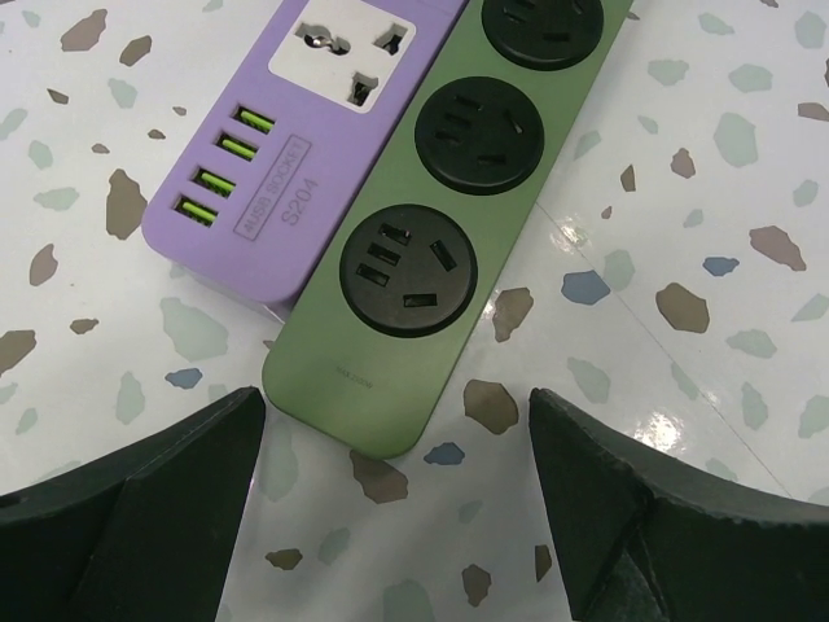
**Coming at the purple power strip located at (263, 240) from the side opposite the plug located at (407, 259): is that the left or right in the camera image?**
left

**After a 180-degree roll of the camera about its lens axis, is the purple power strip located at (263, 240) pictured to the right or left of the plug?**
right

